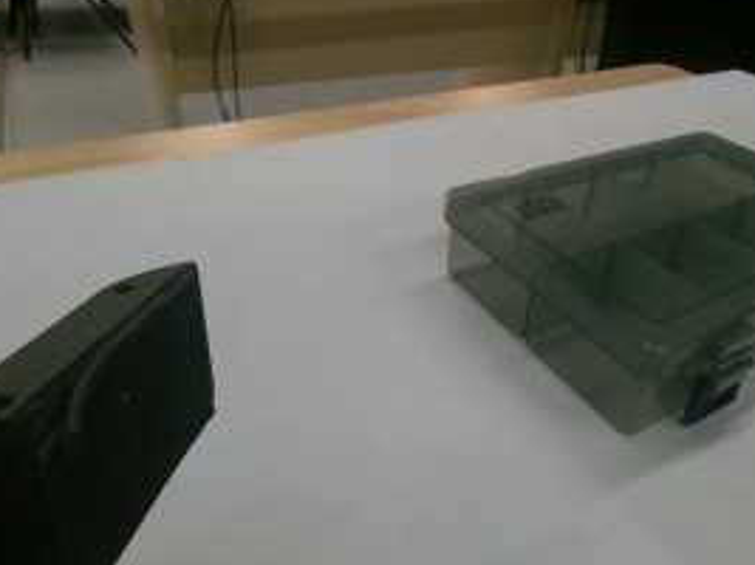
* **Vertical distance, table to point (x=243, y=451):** 0.0 inches
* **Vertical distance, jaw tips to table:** 4.5 inches
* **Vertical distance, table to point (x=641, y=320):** 1.7 inches
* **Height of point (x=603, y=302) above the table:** 1.7 inches
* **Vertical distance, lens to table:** 7.0 inches
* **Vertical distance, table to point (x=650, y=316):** 1.7 inches
